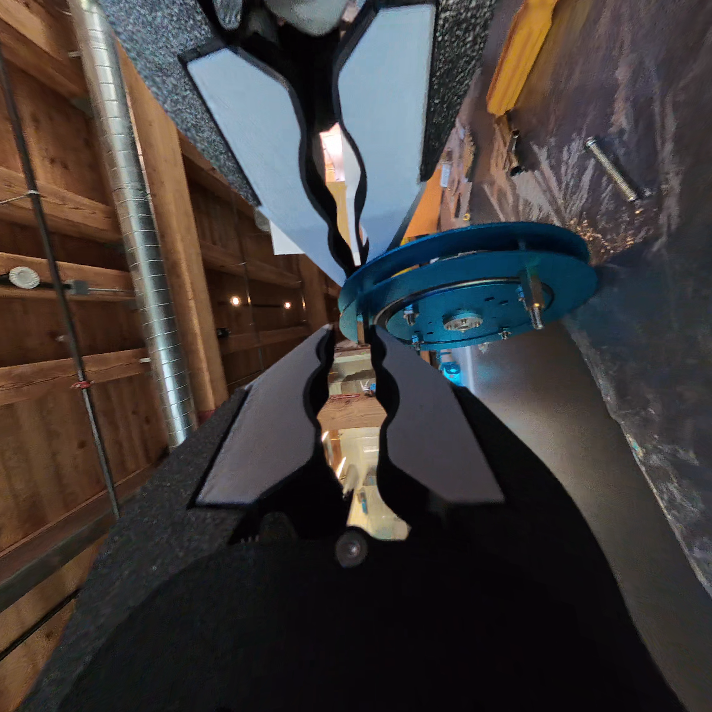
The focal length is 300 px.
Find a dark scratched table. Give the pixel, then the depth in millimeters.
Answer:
(635,115), 99 millimeters

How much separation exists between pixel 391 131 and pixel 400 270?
4.6 cm

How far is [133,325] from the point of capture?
9.811 ft

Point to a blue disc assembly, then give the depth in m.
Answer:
(481, 277), 0.119 m

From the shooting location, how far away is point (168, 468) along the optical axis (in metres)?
0.069

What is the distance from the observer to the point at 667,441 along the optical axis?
0.337 ft

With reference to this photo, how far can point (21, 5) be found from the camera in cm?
230.4

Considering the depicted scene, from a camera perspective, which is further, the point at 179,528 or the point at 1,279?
the point at 1,279

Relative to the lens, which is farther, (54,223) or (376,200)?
(54,223)

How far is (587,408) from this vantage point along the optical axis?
0.146m

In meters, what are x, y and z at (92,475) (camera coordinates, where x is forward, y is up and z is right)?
(2.481, -0.993, -2.192)

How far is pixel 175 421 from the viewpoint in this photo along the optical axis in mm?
2647

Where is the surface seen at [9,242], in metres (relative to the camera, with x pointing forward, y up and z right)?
(2.095, 0.795, -2.428)

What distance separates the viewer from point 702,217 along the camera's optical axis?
8.3cm

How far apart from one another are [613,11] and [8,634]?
3.447m

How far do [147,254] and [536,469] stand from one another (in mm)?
3101

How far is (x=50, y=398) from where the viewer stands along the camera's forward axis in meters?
2.245

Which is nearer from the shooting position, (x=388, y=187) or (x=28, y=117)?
(x=388, y=187)

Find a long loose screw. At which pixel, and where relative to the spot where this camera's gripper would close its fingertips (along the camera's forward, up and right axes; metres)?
[612,169], offset (-0.041, 0.055, 0.096)

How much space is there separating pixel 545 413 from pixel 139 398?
11.996 ft
